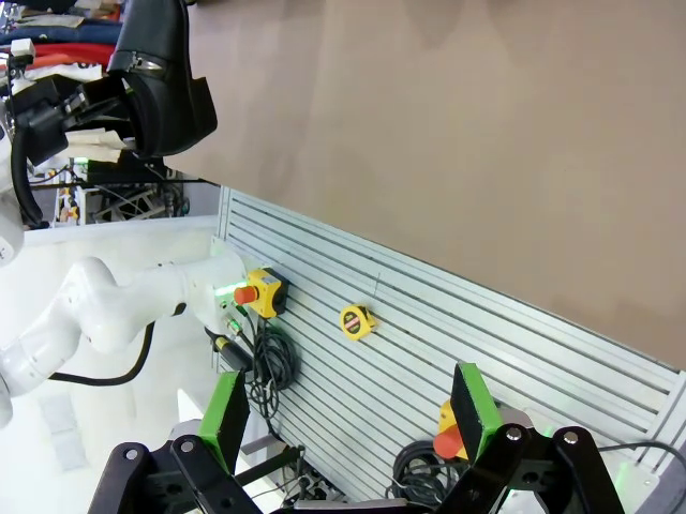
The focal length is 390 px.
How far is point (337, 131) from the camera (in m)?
0.47
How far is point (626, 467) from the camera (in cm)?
36.5
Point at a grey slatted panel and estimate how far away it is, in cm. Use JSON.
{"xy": [482, 322], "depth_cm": 51.6}
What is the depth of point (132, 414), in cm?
172.0
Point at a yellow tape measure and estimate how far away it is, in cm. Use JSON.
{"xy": [356, 319], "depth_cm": 65.7}
